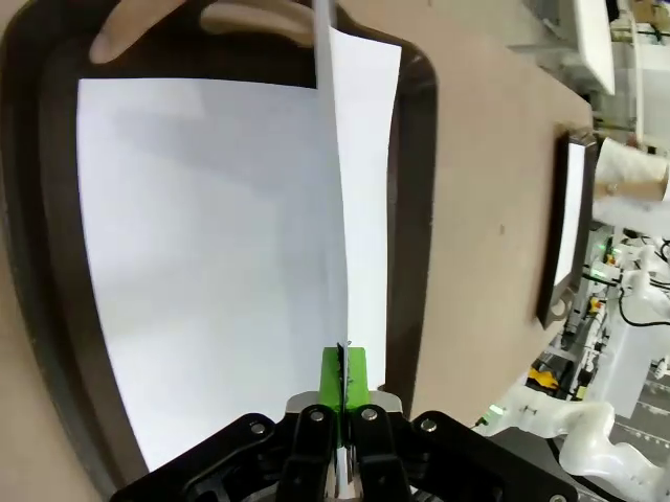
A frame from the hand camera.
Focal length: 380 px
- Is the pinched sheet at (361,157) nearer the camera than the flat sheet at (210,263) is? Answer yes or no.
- No.
